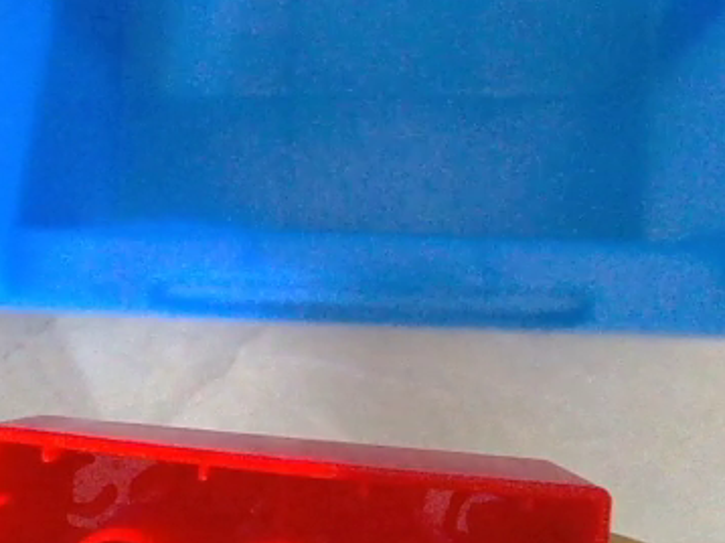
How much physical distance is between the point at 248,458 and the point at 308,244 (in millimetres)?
69

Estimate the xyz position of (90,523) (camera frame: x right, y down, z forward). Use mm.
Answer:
(-27, 25, 75)

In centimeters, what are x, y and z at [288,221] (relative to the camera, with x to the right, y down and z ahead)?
(-1.8, -1.2, 19.2)

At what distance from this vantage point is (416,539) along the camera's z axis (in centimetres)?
7.7

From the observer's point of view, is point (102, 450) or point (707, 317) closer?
point (102, 450)

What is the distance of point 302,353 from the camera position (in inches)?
7.60

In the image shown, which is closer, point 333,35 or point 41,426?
point 41,426

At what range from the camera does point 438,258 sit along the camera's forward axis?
13.9 centimetres

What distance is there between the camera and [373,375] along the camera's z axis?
0.193 metres

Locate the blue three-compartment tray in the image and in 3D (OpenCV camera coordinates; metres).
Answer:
[292,286], at (-0.013, 0.003, 0.140)

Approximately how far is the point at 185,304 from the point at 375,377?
0.064m

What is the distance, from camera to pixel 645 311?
13.9 centimetres

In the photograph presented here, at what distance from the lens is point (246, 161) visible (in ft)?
0.634

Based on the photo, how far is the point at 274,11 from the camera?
195mm

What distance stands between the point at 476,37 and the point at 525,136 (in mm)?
26

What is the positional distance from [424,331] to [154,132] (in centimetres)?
8.2

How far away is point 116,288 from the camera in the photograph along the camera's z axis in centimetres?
14.2

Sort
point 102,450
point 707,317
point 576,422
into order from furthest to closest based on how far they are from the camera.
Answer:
point 576,422 → point 707,317 → point 102,450
